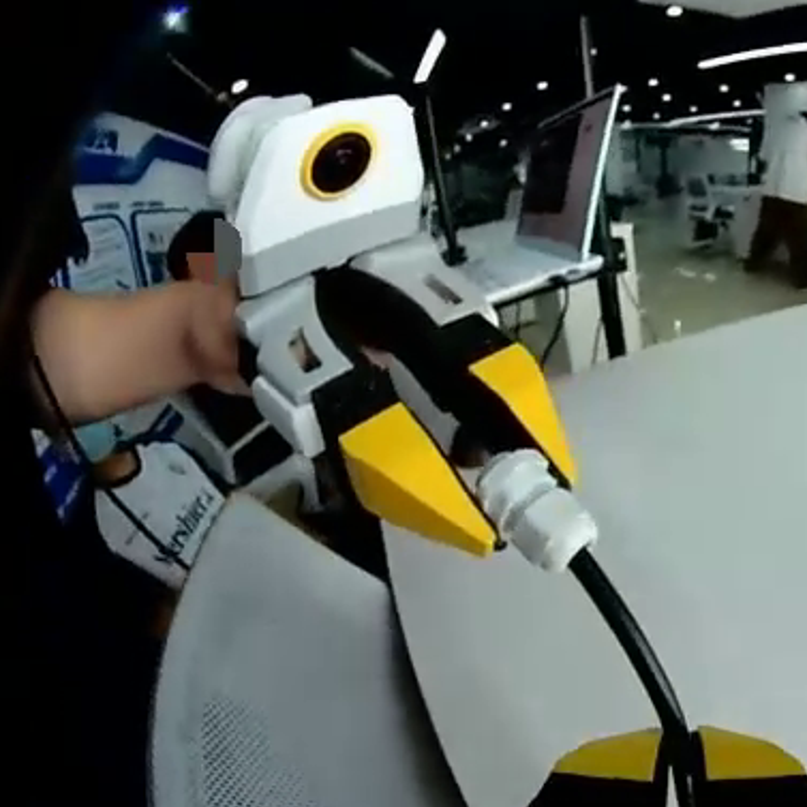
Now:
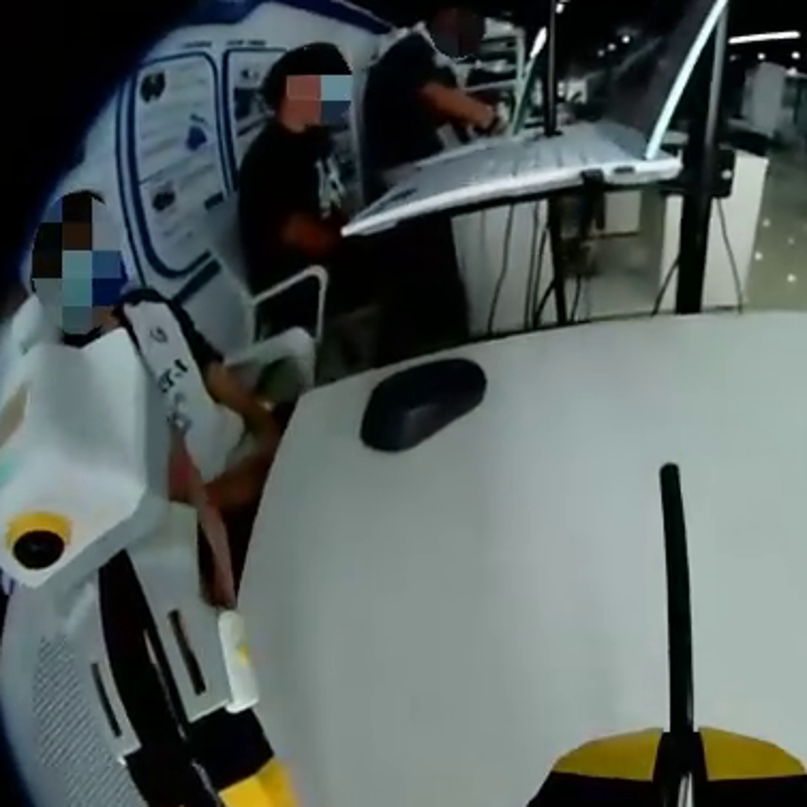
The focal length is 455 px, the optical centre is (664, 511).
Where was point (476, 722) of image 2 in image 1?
[601, 553]
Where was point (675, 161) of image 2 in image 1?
[599, 257]
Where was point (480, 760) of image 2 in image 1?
[611, 568]
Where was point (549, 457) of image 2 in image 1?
[582, 440]
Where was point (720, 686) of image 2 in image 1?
[719, 499]
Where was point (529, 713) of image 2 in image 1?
[629, 539]
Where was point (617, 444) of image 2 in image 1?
[618, 425]
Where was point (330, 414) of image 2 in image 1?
hidden
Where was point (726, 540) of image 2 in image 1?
[696, 446]
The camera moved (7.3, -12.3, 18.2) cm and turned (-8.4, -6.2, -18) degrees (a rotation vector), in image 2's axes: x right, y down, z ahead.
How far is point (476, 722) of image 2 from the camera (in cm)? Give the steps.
Same point in image 1: (601, 553)
Lens distortion: too large to triangulate
Estimated depth ≈ 17.4 cm
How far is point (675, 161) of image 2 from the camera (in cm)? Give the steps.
Same point in image 1: (599, 257)
Lens distortion: too large to triangulate
Estimated depth ≈ 26.6 cm
